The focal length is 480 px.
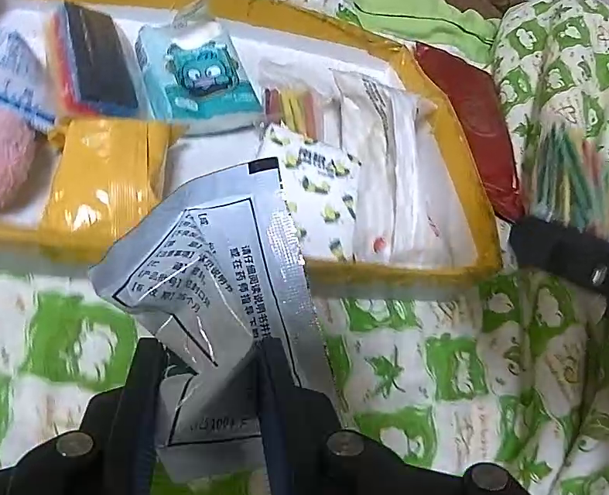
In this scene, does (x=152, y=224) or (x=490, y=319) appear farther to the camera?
(x=490, y=319)

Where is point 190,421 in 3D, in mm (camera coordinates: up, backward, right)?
(-41, -104, -25)

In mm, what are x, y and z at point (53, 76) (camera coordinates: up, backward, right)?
(86, -201, -122)

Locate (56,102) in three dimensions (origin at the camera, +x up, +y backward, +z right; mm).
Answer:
(69, -194, -114)

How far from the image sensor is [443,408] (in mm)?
225

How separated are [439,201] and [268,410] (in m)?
0.200

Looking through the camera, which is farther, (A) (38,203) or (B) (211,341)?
(A) (38,203)

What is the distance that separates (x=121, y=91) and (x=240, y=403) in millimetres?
168

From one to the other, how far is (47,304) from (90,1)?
0.638ft

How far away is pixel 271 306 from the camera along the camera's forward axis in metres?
0.128

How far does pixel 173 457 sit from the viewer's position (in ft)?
0.355

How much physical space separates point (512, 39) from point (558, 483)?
0.363 meters

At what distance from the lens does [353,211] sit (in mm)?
232

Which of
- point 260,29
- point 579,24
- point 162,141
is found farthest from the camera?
point 579,24

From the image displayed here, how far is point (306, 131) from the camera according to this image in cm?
26.0

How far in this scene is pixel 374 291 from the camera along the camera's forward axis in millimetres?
228

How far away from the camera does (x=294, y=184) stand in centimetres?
22.5

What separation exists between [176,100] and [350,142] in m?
0.099

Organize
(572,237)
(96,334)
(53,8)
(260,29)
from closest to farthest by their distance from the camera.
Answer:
(572,237)
(96,334)
(53,8)
(260,29)

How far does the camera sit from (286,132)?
24.2cm

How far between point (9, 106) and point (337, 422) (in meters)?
0.191

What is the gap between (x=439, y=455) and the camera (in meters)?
0.212

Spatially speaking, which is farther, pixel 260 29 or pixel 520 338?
pixel 260 29
